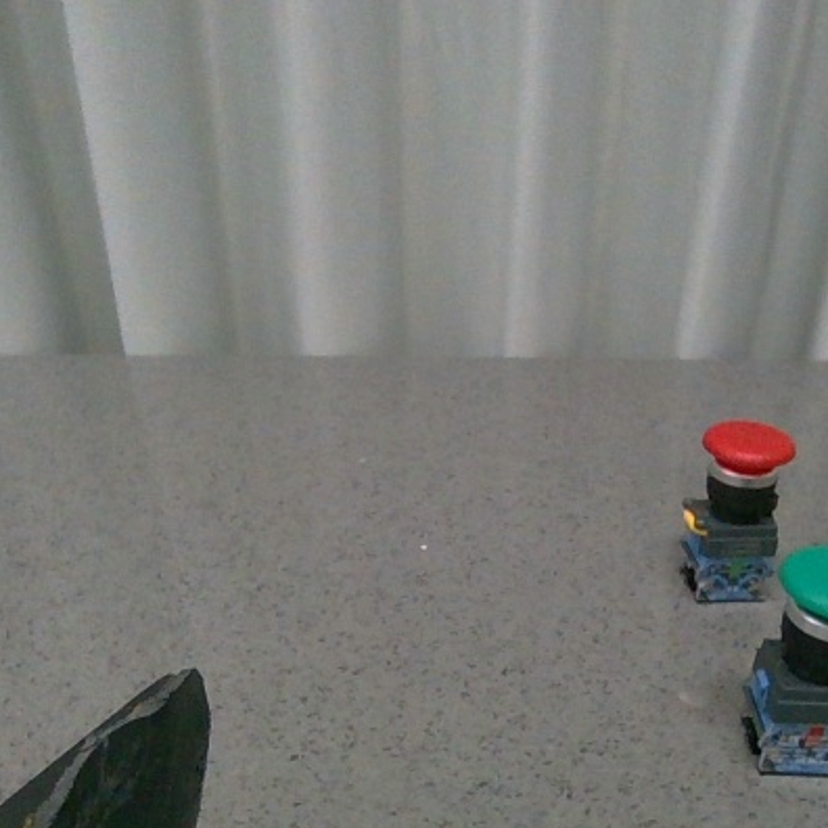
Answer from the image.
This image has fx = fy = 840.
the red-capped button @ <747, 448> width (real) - 0.037 m
